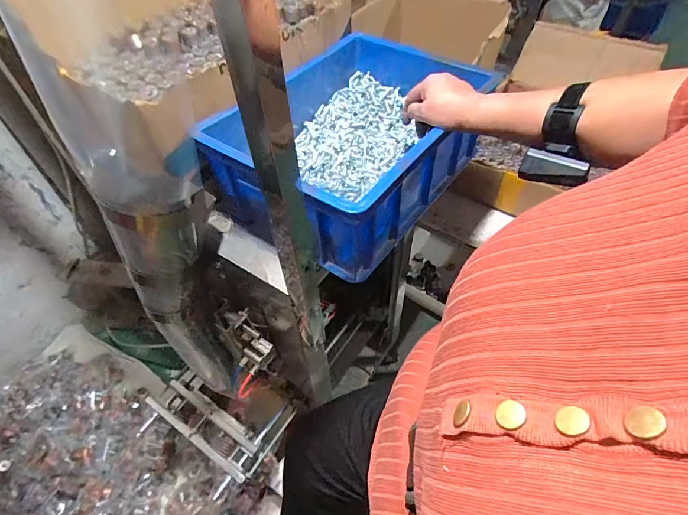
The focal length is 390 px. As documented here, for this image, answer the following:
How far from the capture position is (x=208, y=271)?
0.618 m

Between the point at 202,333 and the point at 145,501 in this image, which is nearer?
the point at 202,333

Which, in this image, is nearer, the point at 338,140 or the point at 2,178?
the point at 338,140

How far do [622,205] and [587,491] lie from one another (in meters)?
0.146

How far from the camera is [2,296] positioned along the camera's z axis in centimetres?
127.2

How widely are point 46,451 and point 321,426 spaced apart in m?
0.893

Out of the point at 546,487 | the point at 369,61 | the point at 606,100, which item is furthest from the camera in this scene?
the point at 369,61

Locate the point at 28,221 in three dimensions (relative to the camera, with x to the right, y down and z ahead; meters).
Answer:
(-0.996, -0.113, 1.234)

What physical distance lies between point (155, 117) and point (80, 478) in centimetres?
112.2

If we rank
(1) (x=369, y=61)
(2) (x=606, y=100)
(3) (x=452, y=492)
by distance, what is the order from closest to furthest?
(3) (x=452, y=492) → (2) (x=606, y=100) → (1) (x=369, y=61)

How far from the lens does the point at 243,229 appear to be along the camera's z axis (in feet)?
2.064

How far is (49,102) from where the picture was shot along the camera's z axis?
1.404ft

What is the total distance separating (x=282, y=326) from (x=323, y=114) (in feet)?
1.293

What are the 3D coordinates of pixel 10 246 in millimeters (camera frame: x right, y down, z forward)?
(-1040, -34, 1219)

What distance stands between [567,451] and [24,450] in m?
1.463

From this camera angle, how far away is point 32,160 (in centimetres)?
117.4

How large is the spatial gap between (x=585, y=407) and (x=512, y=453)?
0.034 meters

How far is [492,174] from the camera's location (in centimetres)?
86.7

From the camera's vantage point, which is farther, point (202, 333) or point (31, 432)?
point (31, 432)

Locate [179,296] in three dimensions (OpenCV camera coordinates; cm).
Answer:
(-24.0, 5.6, 57.0)

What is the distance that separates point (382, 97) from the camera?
742 millimetres

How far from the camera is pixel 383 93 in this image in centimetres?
74.4

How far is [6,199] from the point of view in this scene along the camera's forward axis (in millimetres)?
1161
